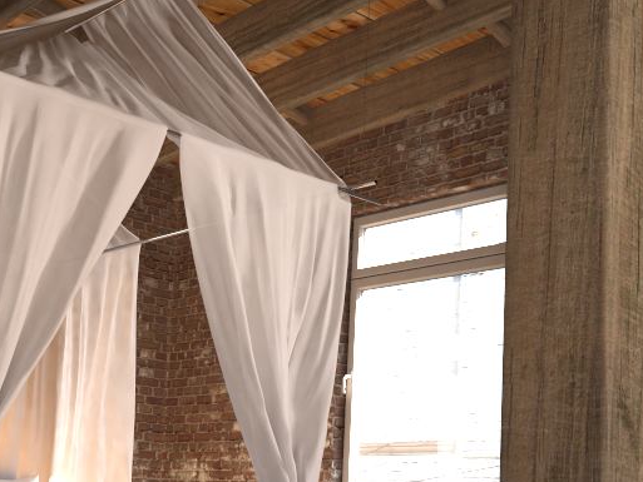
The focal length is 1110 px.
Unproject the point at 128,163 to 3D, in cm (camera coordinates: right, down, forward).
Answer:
(-64, -26, 371)

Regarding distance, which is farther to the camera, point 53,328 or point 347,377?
point 347,377

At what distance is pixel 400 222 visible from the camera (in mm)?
6818

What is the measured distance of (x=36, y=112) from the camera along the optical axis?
3503mm

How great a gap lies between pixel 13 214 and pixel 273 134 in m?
1.33

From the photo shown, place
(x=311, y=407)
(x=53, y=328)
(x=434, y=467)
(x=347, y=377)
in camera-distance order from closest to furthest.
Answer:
1. (x=53, y=328)
2. (x=311, y=407)
3. (x=434, y=467)
4. (x=347, y=377)

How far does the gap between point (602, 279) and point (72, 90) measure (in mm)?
1948

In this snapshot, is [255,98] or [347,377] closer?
[255,98]

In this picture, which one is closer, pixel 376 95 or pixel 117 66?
pixel 117 66

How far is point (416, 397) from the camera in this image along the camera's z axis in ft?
21.1

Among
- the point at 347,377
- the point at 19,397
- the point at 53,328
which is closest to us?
the point at 53,328

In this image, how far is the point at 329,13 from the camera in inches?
222

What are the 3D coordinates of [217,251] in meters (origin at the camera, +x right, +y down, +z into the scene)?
(-0.37, 0.04, 3.96)

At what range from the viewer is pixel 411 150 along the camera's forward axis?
675 cm

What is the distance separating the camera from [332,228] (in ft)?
14.4

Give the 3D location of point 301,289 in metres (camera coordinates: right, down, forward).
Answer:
(-0.08, 0.19, 4.28)

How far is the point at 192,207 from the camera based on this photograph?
3.95 metres

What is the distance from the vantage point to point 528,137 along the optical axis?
9.17 ft

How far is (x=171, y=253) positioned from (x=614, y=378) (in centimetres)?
601

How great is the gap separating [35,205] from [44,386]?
2704mm

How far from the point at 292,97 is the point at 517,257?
4.05 meters

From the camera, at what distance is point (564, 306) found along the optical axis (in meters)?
2.61

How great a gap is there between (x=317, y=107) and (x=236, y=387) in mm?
3633
